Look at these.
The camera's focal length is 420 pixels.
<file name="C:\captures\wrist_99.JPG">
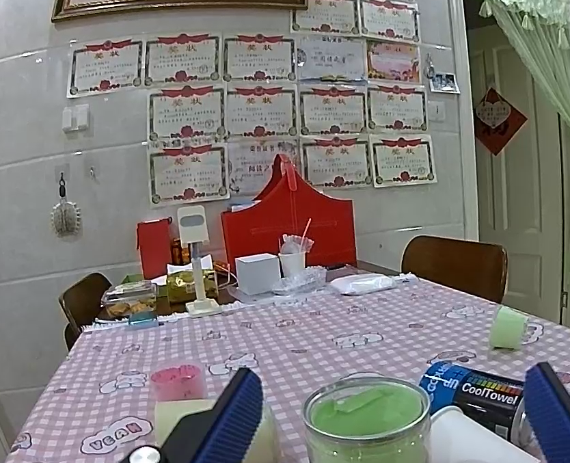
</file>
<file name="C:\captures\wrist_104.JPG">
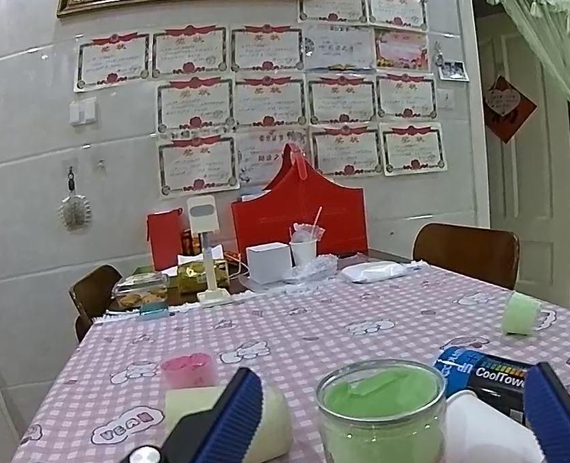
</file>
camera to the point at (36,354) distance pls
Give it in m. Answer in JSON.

{"value_m": 1.32}

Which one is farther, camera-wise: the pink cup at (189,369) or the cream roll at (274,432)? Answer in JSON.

{"value": "pink cup"}

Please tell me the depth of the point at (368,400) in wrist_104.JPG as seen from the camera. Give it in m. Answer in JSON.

{"value_m": 0.22}

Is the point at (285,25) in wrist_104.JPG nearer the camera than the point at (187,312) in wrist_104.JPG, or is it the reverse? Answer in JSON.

{"value": "point at (187,312) in wrist_104.JPG"}

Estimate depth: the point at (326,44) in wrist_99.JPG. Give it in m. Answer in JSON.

{"value_m": 1.50}

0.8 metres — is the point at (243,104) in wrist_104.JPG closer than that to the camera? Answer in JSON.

{"value": false}

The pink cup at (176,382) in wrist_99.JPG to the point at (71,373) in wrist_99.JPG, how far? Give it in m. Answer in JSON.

{"value_m": 0.33}

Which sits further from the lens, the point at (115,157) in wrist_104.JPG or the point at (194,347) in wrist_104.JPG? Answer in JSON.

{"value": "point at (115,157) in wrist_104.JPG"}

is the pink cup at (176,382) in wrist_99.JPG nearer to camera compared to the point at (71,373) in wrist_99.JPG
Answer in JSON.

{"value": true}

